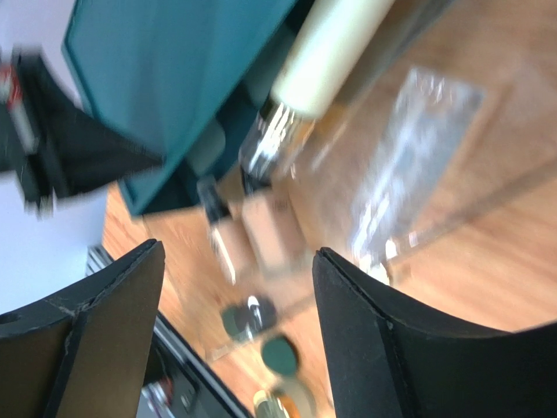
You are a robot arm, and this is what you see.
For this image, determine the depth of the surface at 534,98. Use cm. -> 28.0 centimeters
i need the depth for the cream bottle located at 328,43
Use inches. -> 9.4 inches
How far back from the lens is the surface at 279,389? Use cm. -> 43.4 centimeters
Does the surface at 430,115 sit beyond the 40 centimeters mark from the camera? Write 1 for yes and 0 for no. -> 0
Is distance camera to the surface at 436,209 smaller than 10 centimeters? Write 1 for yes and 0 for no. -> 0
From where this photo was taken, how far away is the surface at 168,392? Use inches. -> 24.7 inches
